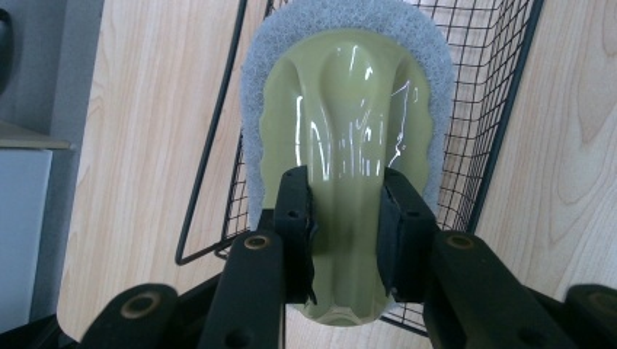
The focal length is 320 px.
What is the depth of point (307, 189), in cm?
9.3
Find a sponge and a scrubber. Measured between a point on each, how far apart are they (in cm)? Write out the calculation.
Sponge: pixel (389, 18), depth: about 10.5 cm
Scrubber: pixel (348, 76), depth: about 9.0 cm
Offset in the image plane: about 2.9 cm
Depth offset = 10.5 - 9.0 = 1.5 cm
Distance = sqrt(offset in the image plane^2 + depth offset^2) = sqrt(2.9^2 + 1.5^2) = 3.3 cm
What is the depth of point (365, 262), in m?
0.096
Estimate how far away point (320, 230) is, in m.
0.095
